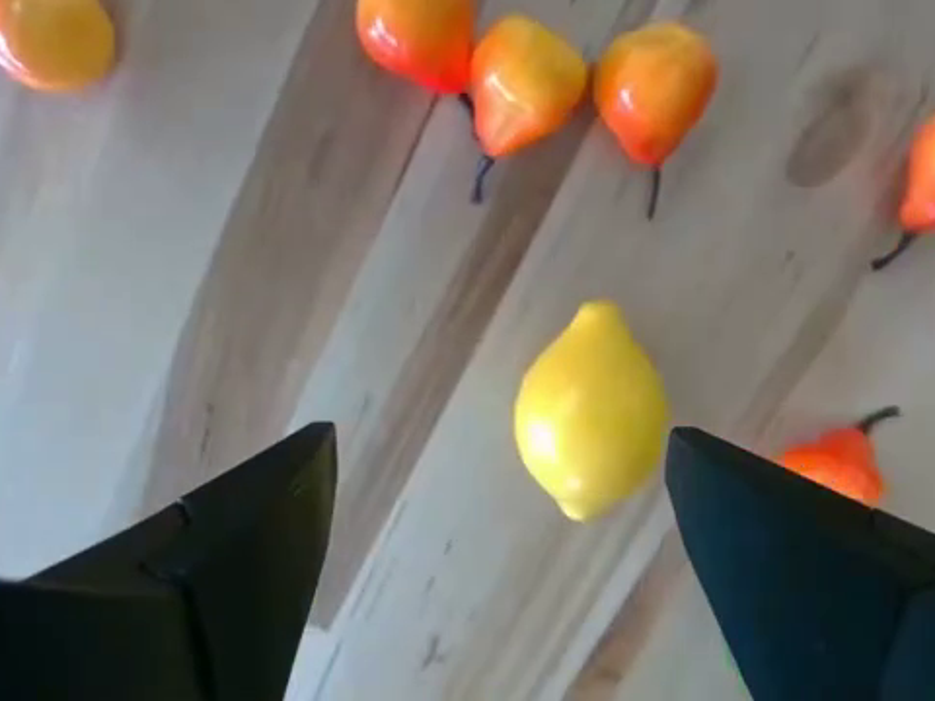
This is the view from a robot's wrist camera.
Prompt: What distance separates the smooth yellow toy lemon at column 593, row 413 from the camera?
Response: 170 mm

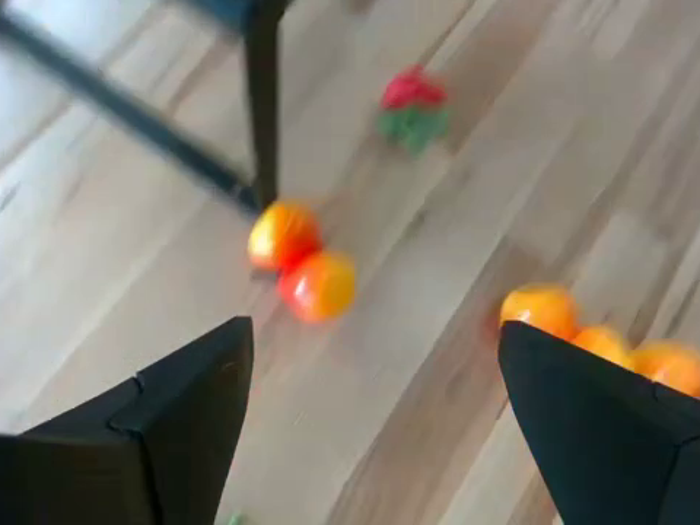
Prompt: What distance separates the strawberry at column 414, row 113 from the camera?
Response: 235 mm

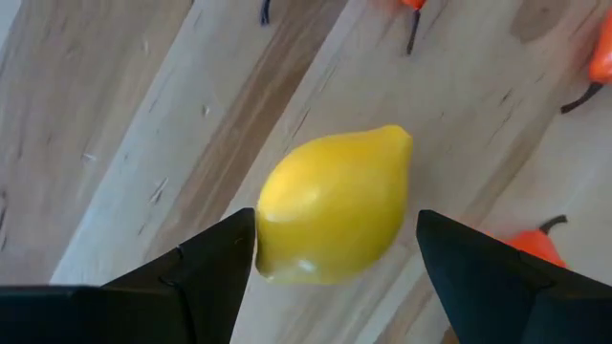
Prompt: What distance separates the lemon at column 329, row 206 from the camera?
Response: 83 mm

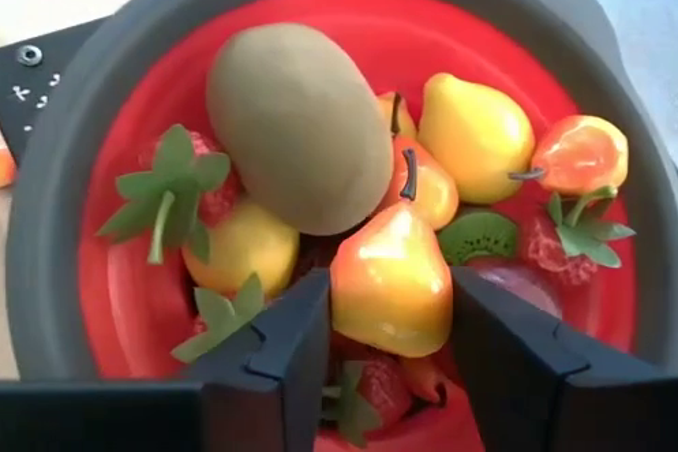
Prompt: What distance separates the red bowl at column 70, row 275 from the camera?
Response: 109 mm

